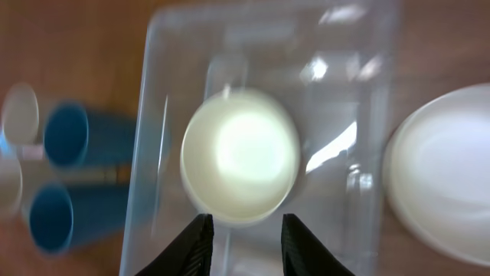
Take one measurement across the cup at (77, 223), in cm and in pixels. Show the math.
Actual size ≈ 8.0 cm
Edge pixels: (77, 246), (79, 185)
Size in the image = √((79 − 77)² + (246 − 185)²) = 61 px
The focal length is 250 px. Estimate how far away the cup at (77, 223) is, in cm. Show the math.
Depth = focal length × actual size / size in the image = 250 × 8.0 / 61 = 32.8 cm
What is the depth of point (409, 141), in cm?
31.2
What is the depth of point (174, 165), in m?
0.447
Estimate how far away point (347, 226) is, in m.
0.332
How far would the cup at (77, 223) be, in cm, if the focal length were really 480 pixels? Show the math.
Depth = focal length × actual size / size in the image = 480 × 8.0 / 61 = 63.0 cm
